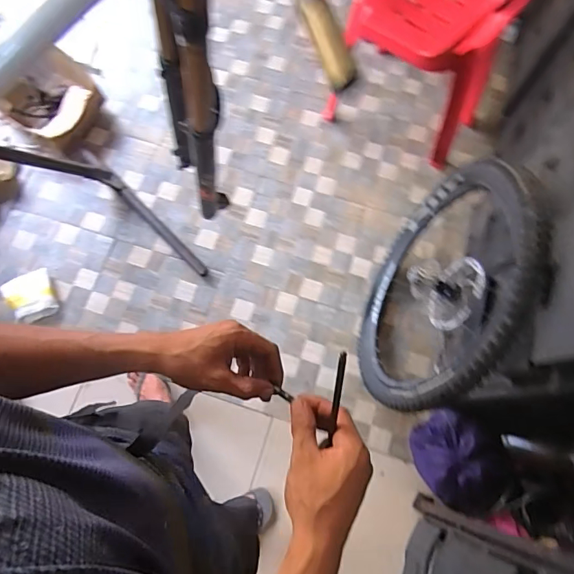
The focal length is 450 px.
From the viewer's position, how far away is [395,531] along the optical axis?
1307mm

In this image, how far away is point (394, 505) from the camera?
1.316 meters

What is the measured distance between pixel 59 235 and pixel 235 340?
132.0cm

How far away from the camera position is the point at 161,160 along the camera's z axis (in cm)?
165.1

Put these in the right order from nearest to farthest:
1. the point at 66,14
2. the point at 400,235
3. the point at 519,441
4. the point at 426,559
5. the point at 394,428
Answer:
the point at 66,14 < the point at 426,559 < the point at 519,441 < the point at 394,428 < the point at 400,235

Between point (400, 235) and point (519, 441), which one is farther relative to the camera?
point (400, 235)

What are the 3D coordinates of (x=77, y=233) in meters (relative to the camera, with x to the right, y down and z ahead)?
(-0.726, -0.178, 1.535)

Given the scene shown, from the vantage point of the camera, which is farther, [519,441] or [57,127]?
[57,127]

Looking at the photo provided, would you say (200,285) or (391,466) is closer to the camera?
(391,466)

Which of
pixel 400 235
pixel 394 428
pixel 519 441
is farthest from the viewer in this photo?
pixel 400 235

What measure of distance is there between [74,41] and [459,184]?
1.413 metres

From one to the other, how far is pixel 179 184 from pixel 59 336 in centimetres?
126.9

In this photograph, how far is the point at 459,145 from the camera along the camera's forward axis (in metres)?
1.747

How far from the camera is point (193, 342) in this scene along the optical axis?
442mm

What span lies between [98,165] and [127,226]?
0.778 ft

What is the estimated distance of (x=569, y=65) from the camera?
1343 millimetres

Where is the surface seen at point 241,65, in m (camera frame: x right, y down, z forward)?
(-0.186, -0.846, 1.775)

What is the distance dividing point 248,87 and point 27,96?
2.589 feet

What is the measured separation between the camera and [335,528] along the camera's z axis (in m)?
0.368

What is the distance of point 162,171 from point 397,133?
856 millimetres

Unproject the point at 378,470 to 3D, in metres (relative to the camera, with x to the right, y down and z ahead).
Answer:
(0.268, 0.556, 1.354)

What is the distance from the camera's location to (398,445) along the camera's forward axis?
53.38 inches

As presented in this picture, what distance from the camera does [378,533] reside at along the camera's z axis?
52.24 inches
